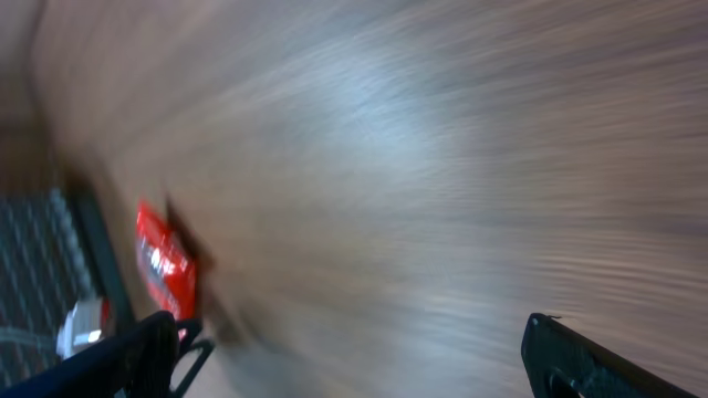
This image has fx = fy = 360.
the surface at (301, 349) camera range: 29.6 cm
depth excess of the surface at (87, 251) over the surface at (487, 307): 44.2 cm
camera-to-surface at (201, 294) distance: 41.0 cm
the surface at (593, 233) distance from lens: 13.6 cm
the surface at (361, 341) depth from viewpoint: 24.2 cm
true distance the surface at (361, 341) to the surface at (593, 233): 16.0 cm
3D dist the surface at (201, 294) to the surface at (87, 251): 35.1 cm
